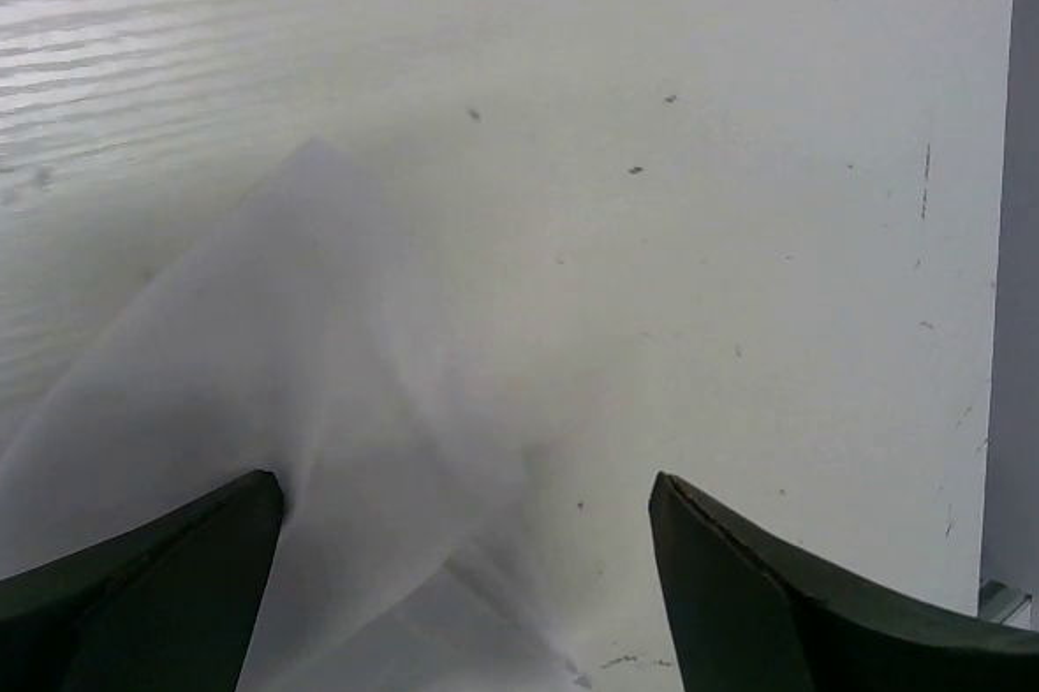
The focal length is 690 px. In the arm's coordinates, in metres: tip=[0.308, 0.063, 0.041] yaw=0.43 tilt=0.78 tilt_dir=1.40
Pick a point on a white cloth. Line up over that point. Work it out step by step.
White cloth: at (287, 351)
Going straight down, the gripper lands at: (410, 452)
Gap right in the picture: about -0.029 m
Gap up in the picture: about 0.028 m
Picture right, in the arm's axes = (cos(yaw), sin(yaw)) = (cos(0.43), sin(0.43)) = (0.909, 0.417)
Picture up, in the arm's axes = (-sin(yaw), cos(yaw)) = (-0.417, 0.909)
Move = gap right * picture right + gap up * picture up = -0.029 * (0.909, 0.417) + 0.028 * (-0.417, 0.909) = (-0.038, 0.013) m
New position = tip + move = (0.308, 0.063) + (-0.038, 0.013) = (0.270, 0.076) m
Distance to move = sqrt((-0.038)^2 + 0.013^2) = 0.040 m
Lined up already (within 0.02 m)? 0.040 >= 0.02, so no
